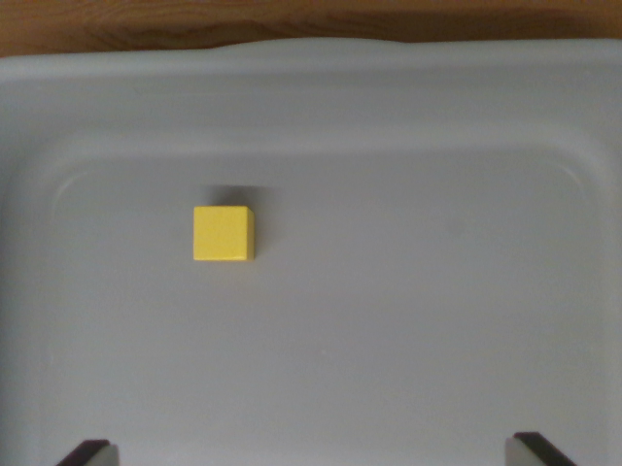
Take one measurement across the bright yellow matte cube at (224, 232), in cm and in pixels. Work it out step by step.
Real size ≈ 4.4 cm
Endpoints: (224, 206), (224, 260)
Size in pixels = 260 - 206 = 54 px
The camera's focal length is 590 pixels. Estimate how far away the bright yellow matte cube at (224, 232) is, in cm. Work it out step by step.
Depth = focal length × real size / size in pixels = 590 × 4.4 / 54 = 48.1 cm
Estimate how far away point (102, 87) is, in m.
0.442
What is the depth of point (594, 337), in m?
0.513
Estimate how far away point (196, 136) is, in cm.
53.4
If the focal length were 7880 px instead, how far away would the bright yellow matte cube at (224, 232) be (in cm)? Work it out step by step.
Depth = focal length × real size / size in pixels = 7880 × 4.4 / 54 = 642.1 cm
